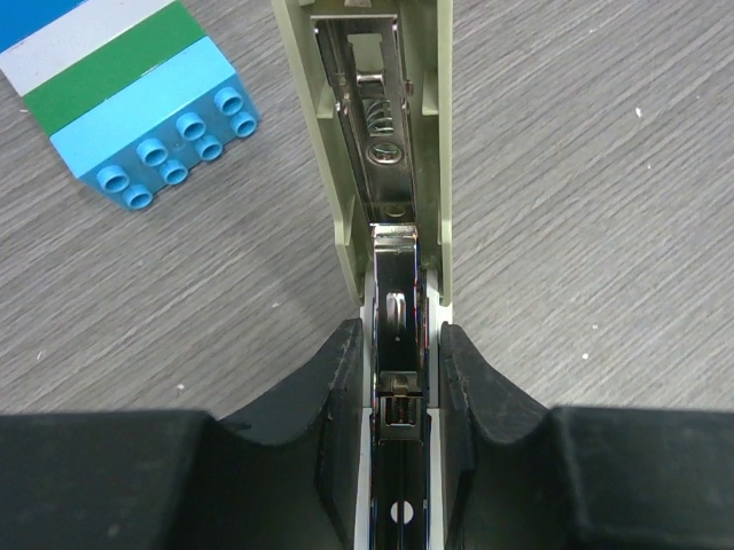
From the lens, the spot at (44, 115) is about 17 cm away.
Between the spot at (177, 502) and the spot at (389, 279), the one more in the foreground is the spot at (177, 502).
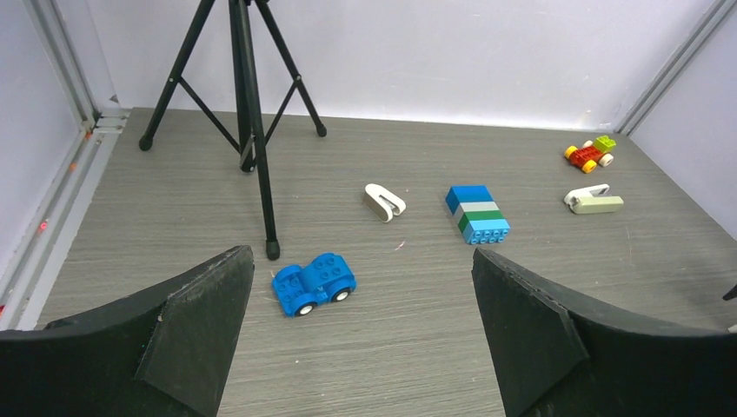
From the lens, the spot at (558, 132) is about 88 cm away.
Between the spot at (316, 143) and the spot at (443, 228), the one more in the foreground is the spot at (443, 228).
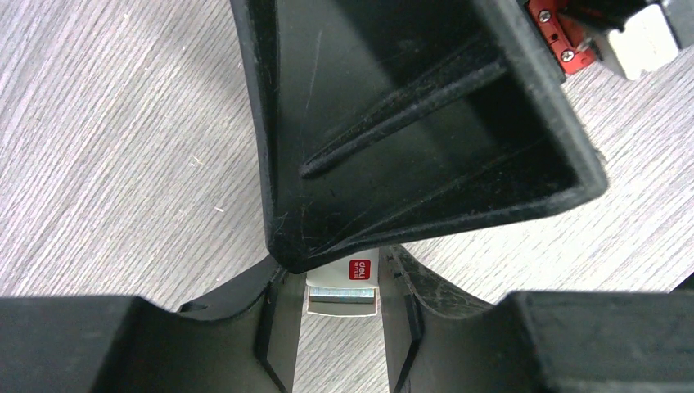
From the lens, the spot at (123, 243) is about 16 cm away.
Between the spot at (247, 188) and the spot at (315, 224), the one more in the foreground is the spot at (315, 224).
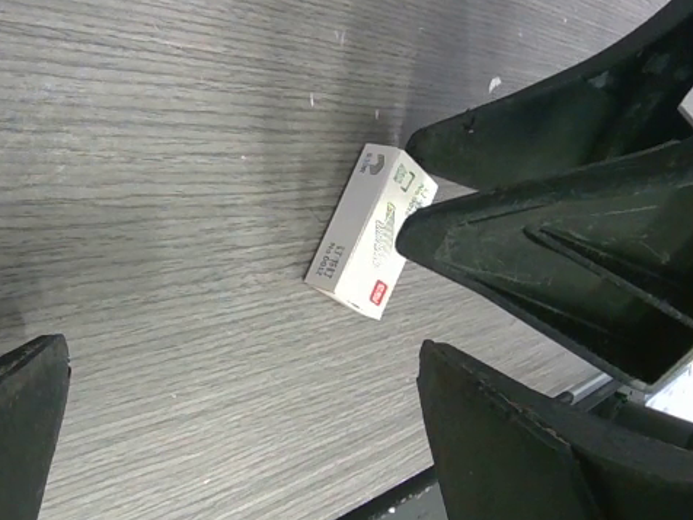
From the lens, the spot at (149, 327) is about 17 cm away.
Between the spot at (123, 38) and the spot at (651, 455), the one more in the foreground is the spot at (651, 455).
